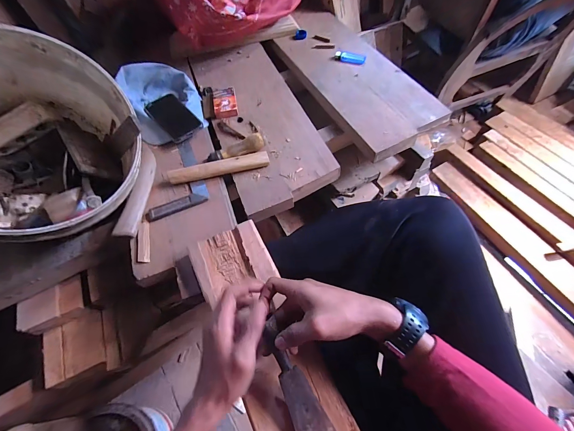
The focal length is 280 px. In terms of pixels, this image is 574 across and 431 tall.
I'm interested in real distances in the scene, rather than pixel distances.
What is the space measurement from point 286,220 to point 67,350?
549 mm

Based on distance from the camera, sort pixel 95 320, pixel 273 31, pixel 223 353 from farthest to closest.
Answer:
pixel 273 31
pixel 95 320
pixel 223 353

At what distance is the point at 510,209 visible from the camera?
1151 mm

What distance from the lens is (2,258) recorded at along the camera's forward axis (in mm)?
539

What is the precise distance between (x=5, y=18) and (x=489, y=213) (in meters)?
1.726

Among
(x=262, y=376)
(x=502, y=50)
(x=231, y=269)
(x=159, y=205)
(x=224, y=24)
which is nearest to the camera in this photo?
(x=262, y=376)

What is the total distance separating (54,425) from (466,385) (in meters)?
0.772

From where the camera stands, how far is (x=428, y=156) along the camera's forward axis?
0.688 meters

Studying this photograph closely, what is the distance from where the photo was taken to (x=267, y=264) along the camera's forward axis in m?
0.447

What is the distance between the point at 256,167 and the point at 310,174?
11.1 cm

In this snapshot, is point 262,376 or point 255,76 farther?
point 255,76

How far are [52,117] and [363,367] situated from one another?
27.96 inches

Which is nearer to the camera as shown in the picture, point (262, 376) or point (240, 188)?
point (262, 376)

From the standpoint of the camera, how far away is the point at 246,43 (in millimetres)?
813

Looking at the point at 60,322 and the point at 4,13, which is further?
the point at 4,13

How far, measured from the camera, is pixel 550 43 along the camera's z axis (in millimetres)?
1285

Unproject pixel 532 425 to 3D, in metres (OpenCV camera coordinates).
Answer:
(0.234, 0.200, 0.266)

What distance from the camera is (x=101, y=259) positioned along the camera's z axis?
56.5cm

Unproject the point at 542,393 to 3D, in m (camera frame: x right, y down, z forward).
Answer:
(0.776, 0.538, 0.847)

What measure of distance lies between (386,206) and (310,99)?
48.8 centimetres

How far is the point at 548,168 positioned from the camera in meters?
1.257

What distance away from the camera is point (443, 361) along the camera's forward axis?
11.52 inches

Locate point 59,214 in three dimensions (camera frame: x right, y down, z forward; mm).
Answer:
(-378, -2, 464)
